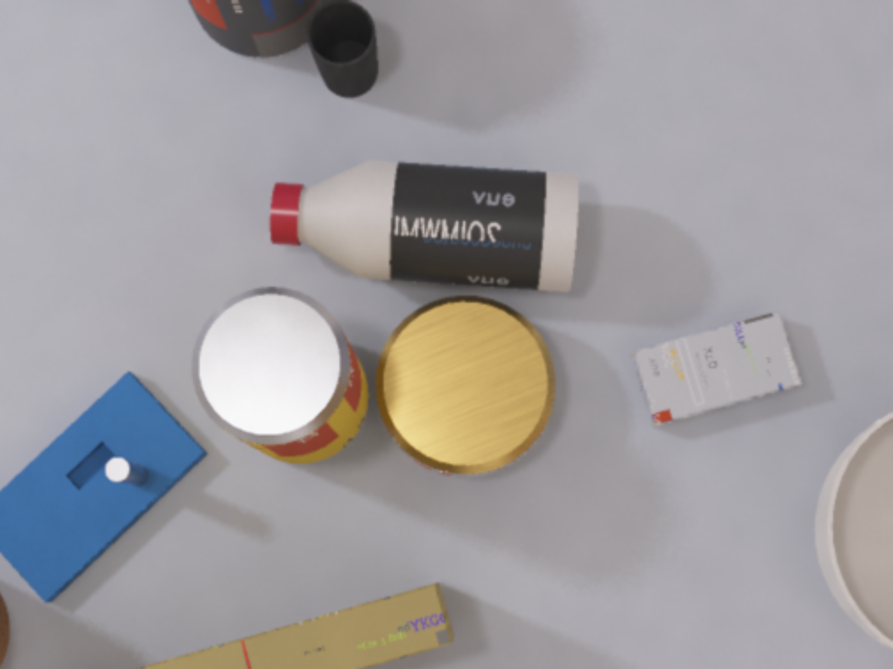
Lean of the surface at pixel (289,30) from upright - 0°
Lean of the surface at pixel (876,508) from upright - 90°
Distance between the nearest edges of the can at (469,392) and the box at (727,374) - 0.040 metres
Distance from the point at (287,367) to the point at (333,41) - 0.211 metres
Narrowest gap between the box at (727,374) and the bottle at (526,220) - 0.042 metres
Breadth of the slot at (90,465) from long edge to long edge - 0.010 metres
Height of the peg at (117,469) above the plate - 0.044 metres
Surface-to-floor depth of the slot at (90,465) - 0.007 metres
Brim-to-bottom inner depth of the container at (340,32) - 0.048 metres
